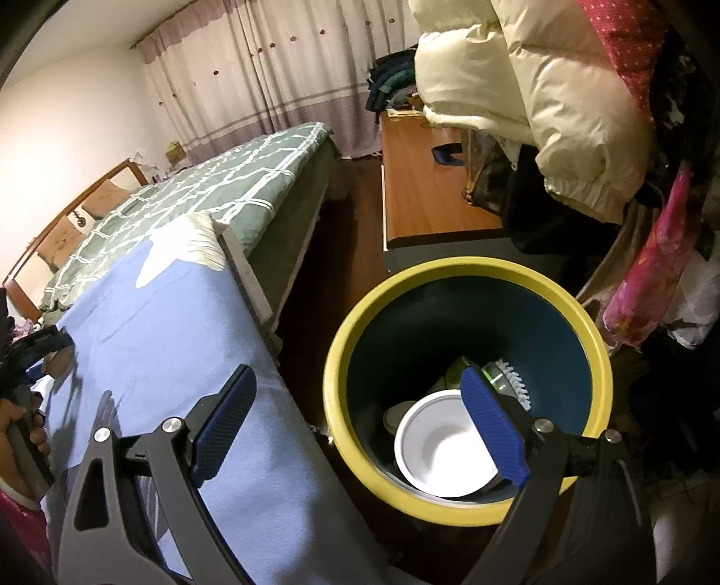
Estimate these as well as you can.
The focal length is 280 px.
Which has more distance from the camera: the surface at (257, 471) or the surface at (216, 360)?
The surface at (216, 360)

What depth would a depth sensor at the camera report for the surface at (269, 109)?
225.3 cm

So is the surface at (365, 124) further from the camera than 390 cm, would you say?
No

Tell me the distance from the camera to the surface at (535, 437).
6.2 cm

